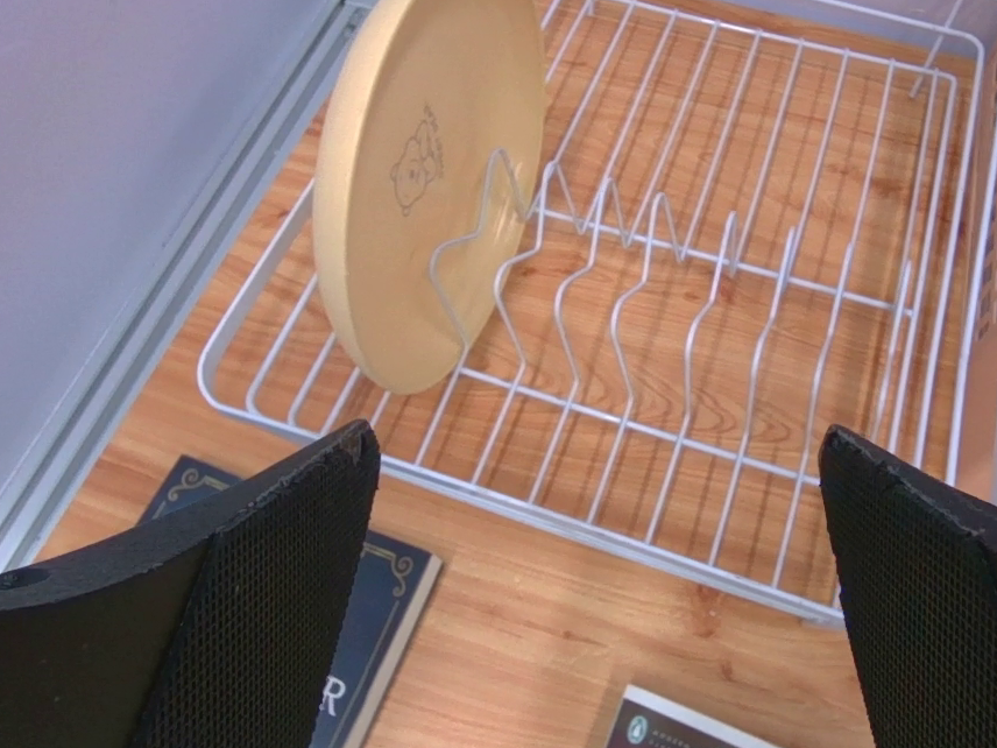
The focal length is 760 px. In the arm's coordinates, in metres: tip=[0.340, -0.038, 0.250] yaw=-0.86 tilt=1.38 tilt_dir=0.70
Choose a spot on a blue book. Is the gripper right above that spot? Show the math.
Blue book: pixel (390, 584)
Where the gripper would land: (589, 633)
Gap right in the image ≈ -0.091 m
Gap up in the image ≈ 0.017 m
Image right, in the arm's axes = (cos(yaw), sin(yaw)) = (cos(-0.86), sin(-0.86)) = (0.652, -0.758)
Image up, in the arm's axes = (-sin(yaw), cos(yaw)) = (0.758, 0.652)
Move = gap right × image right + gap up × image up = -0.091 × (0.652, -0.758) + 0.017 × (0.758, 0.652) = (-0.046, 0.080) m
Target = tip + move = (0.340, -0.038) + (-0.046, 0.080) = (0.294, 0.042) m
Length of the move = √((-0.046)² + 0.080²) = 0.092 m
Lined up (within 0.02 m)? 0.092 ≥ 0.02, so no
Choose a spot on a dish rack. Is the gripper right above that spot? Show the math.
Dish rack: pixel (769, 284)
Where the gripper would land: (589, 633)
Gap right in the image ≈ 0.102 m
Gap up in the image ≈ 0.194 m
Image right, in the arm's axes = (cos(yaw), sin(yaw)) = (cos(-0.86), sin(-0.86)) = (0.652, -0.758)
Image up, in the arm's axes = (-sin(yaw), cos(yaw)) = (0.758, 0.652)
Move = gap right × image right + gap up × image up = 0.102 × (0.652, -0.758) + 0.194 × (0.758, 0.652) = (0.214, 0.049) m
Target = tip + move = (0.340, -0.038) + (0.214, 0.049) = (0.554, 0.011) m
Length of the move = √(0.214² + 0.049²) = 0.220 m
Lined up (within 0.02 m)? 0.220 ≥ 0.02, so no
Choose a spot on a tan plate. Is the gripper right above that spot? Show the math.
Tan plate: pixel (437, 98)
Where the gripper would land: (589, 633)
Gap right in the image ≈ -0.071 m
Gap up in the image ≈ 0.200 m
Image right, in the arm's axes = (cos(yaw), sin(yaw)) = (cos(-0.86), sin(-0.86)) = (0.652, -0.758)
Image up, in the arm's axes = (-sin(yaw), cos(yaw)) = (0.758, 0.652)
Move = gap right × image right + gap up × image up = -0.071 × (0.652, -0.758) + 0.200 × (0.758, 0.652) = (0.105, 0.184) m
Target = tip + move = (0.340, -0.038) + (0.105, 0.184) = (0.445, 0.146) m
Length of the move = √(0.105² + 0.184²) = 0.212 m
Lined up (within 0.02 m)? 0.212 ≥ 0.02, so no
